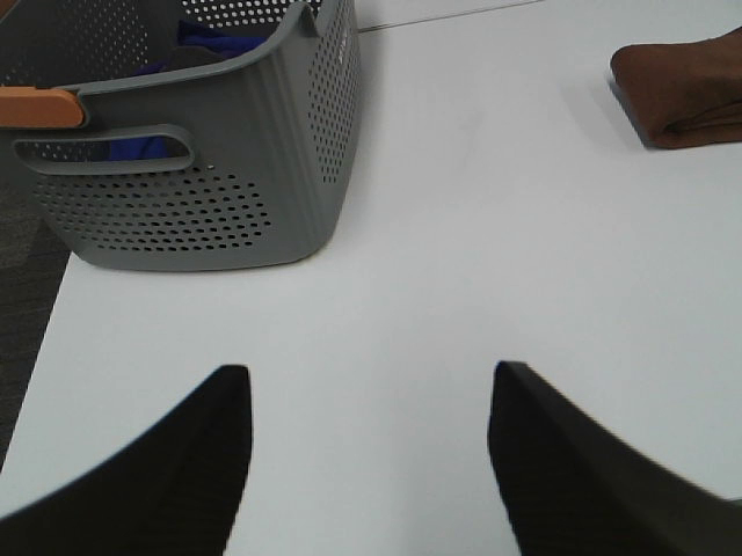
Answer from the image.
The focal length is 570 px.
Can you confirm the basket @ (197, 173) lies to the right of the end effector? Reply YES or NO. NO
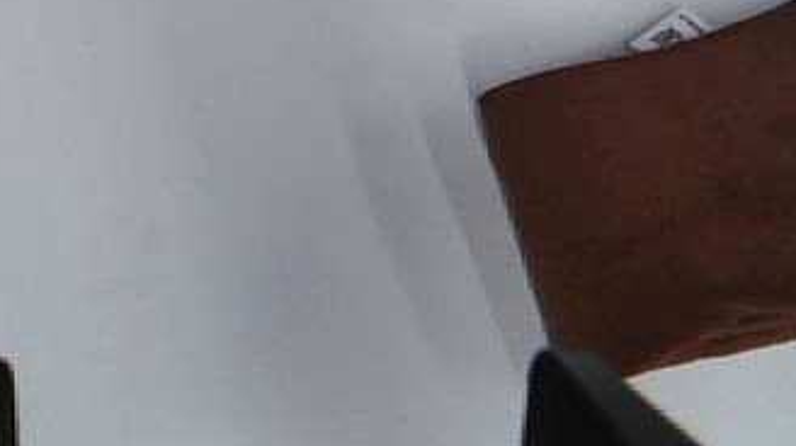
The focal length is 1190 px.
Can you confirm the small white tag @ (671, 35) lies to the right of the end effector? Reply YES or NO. YES
